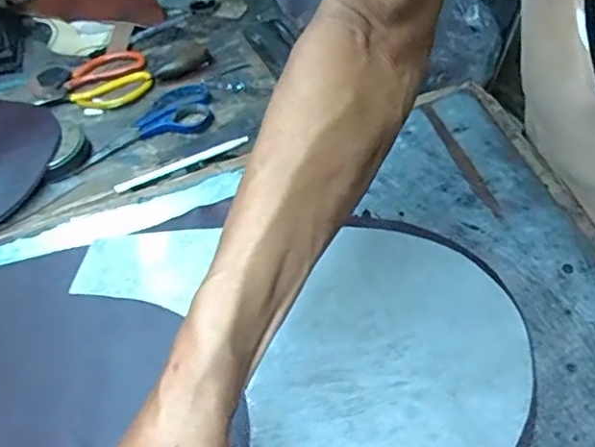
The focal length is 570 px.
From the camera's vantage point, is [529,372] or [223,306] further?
[529,372]

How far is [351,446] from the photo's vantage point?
0.380 m

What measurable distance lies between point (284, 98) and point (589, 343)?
273 mm

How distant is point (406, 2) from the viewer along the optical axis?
0.303 m

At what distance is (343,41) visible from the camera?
32.0 cm

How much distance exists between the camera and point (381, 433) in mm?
383

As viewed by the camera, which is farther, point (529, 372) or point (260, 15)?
point (260, 15)

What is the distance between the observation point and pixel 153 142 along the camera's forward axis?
0.606 m

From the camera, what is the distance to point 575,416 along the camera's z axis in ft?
1.242

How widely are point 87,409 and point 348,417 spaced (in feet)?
0.620

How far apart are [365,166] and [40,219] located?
358mm

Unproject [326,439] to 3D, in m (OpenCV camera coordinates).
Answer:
(0.019, 0.143, 0.383)

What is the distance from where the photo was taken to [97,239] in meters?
0.494

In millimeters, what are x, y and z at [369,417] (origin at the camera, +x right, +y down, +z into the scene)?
(48, 130, 389)

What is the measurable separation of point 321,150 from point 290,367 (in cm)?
17.5

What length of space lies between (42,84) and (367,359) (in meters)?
0.516

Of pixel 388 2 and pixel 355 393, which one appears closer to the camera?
pixel 388 2

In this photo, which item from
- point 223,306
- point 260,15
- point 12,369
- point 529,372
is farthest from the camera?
point 260,15

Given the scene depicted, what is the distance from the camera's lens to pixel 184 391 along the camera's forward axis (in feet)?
0.900

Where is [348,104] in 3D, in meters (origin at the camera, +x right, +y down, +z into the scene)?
(0.029, -0.068, 0.318)

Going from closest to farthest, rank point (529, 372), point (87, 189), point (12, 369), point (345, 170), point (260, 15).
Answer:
point (345, 170)
point (529, 372)
point (12, 369)
point (87, 189)
point (260, 15)

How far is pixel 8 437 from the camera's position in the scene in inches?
16.00

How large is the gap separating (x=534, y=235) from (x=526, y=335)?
0.087 metres
